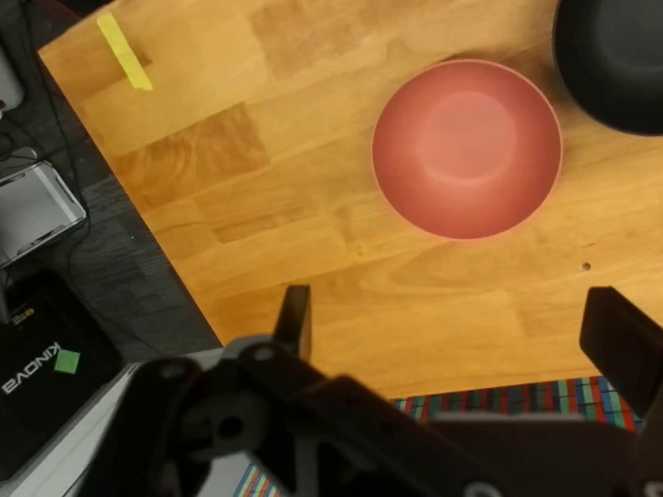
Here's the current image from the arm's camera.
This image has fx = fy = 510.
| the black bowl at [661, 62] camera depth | 42 centimeters |
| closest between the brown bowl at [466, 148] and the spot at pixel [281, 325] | the spot at pixel [281, 325] |
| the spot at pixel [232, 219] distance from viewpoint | 66 centimeters |
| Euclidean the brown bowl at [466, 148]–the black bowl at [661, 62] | 18 centimeters |
